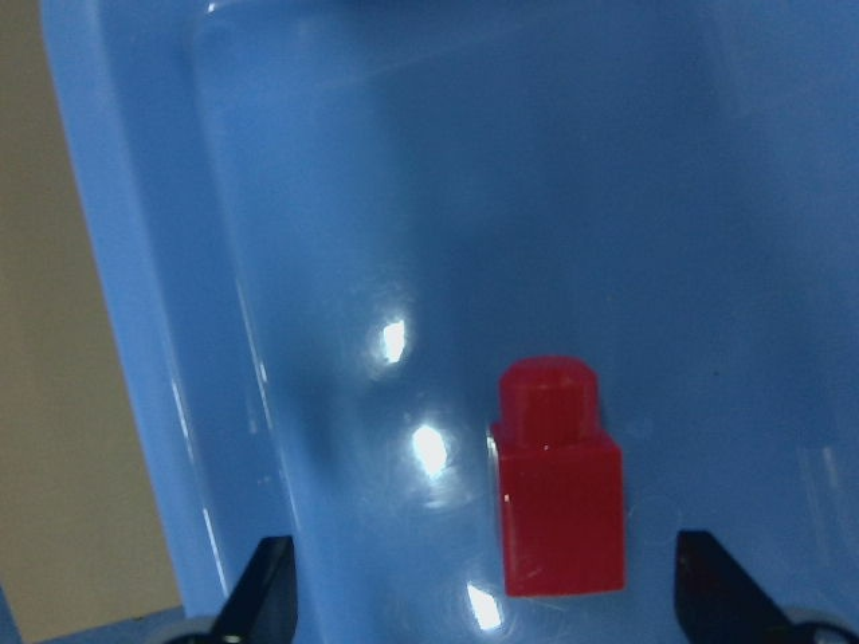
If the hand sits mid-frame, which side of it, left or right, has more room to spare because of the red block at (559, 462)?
left

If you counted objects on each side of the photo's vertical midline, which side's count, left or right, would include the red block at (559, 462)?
right

